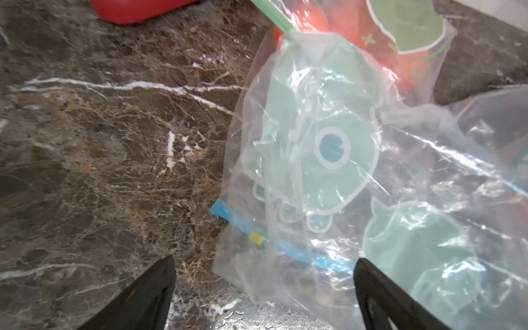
- In the approach direction, what's the distance between the fingertips and the marble at column 118, row 100? In cm, please. Just the number.
= 14.5
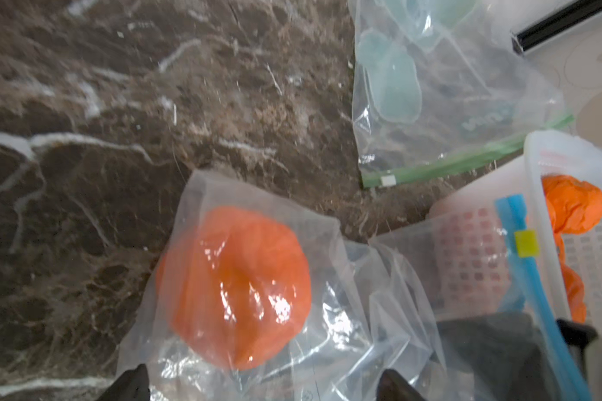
- In the approach direction, what's the distance between the fingertips and the orange at column 232, row 271? In cm, please. Just the number.
= 4.3
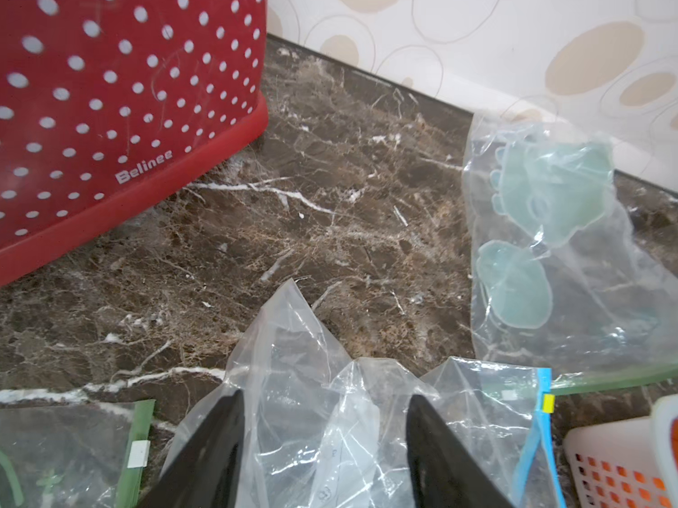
- In the approach direction, what's the distance between the fingertips and the white basket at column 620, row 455? In cm, please. Just the number.
= 8.4
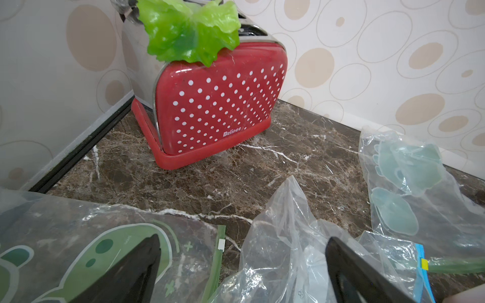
- In the approach direction, what's the distance between the fingertips and the red dotted toaster? In cm, please. Just the number.
= 19.0
